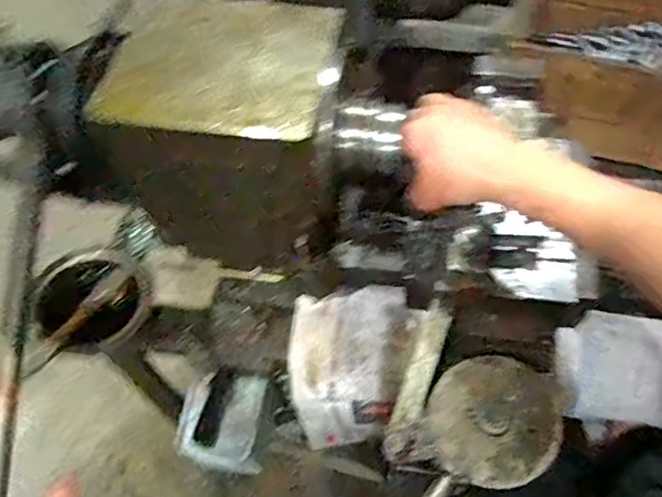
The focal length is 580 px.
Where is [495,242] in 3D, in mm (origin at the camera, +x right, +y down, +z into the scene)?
(136, -5, 473)

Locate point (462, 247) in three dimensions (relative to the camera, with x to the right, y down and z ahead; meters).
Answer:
(0.102, -0.001, 0.443)

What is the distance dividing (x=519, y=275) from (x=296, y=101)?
0.231 m

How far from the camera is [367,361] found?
66.4 centimetres

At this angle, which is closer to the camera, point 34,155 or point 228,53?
point 228,53

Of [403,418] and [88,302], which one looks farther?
[88,302]

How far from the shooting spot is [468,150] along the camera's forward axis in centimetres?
42.3

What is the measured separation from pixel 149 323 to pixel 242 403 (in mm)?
146

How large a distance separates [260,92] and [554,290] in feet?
0.938

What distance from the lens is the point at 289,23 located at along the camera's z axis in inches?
19.44

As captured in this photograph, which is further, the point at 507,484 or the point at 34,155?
the point at 34,155

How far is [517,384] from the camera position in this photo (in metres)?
0.450

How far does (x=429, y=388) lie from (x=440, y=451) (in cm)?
4.9

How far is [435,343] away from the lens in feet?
1.558

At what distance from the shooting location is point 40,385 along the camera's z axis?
4.429 ft

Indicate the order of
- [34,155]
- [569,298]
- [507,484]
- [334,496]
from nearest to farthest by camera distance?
[507,484] < [569,298] < [34,155] < [334,496]

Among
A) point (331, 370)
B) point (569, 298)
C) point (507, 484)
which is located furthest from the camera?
point (331, 370)

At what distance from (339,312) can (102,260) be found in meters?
0.275

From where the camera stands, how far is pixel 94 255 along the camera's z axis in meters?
0.680

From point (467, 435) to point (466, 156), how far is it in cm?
21.2

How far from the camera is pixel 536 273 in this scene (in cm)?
47.7

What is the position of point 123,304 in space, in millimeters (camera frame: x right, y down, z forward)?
(-239, 65, 702)

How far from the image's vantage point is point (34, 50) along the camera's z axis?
0.586 m
